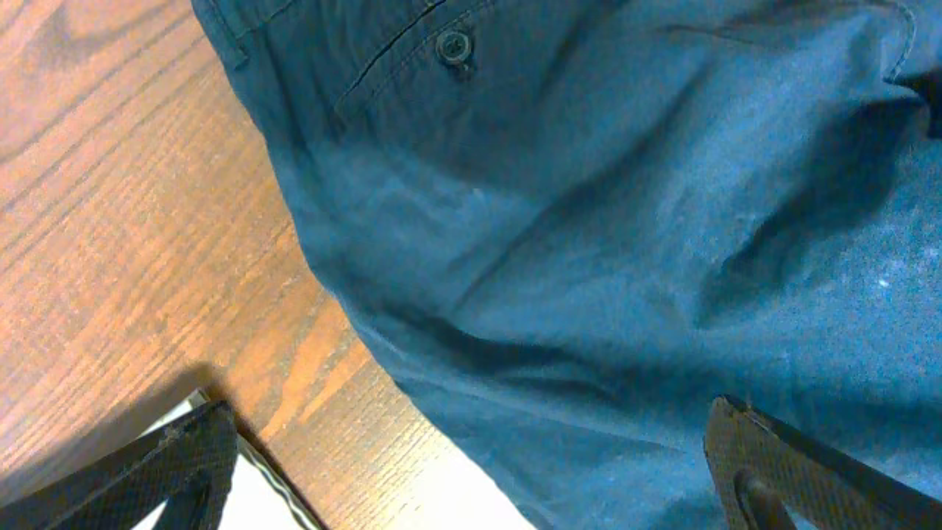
Query: L/R offset to the navy garment at pixel column 613, row 186 from the tips?
Options: left: 5.5 cm | right: 5.5 cm
Result: right: 5.5 cm
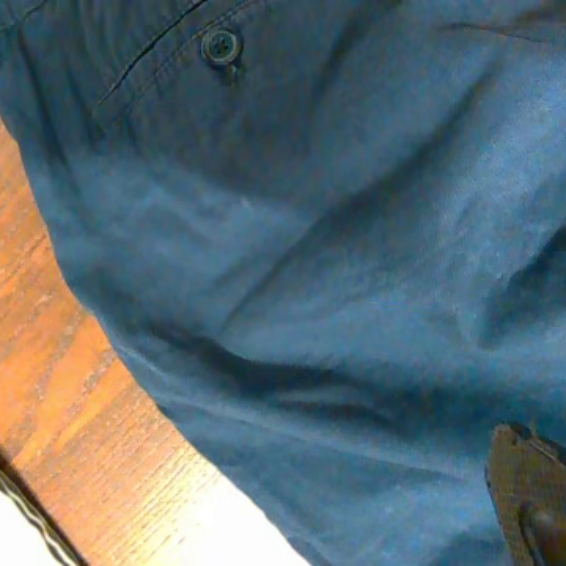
Query: L/R offset to the navy garment at pixel column 389, row 198 from the tips?
Options: left: 5.5 cm | right: 5.5 cm
Result: right: 5.5 cm
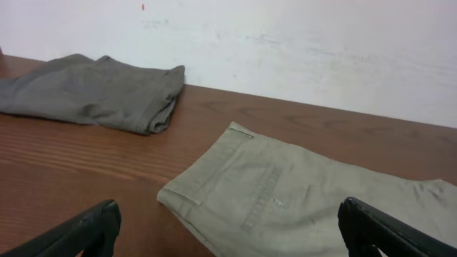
Query: L/R offset to the khaki shorts at pixel column 255, row 197 from the tips?
Options: right: 3.6 cm | left: 3.6 cm
Result: right: 3.6 cm
